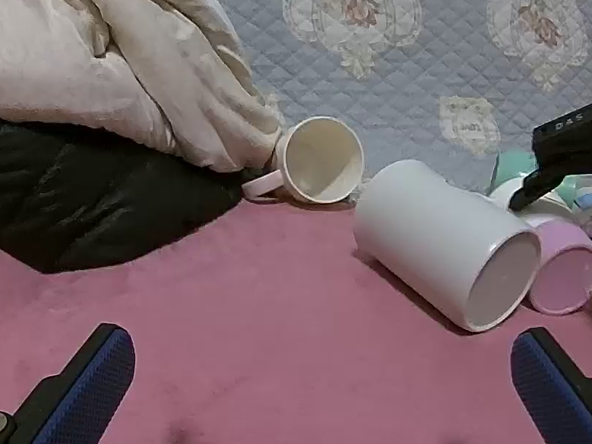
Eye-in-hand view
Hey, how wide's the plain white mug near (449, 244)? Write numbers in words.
Seven centimetres.

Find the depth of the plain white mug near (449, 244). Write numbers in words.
Twenty-five centimetres.

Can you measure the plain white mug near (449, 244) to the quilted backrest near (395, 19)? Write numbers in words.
Forty-three centimetres.

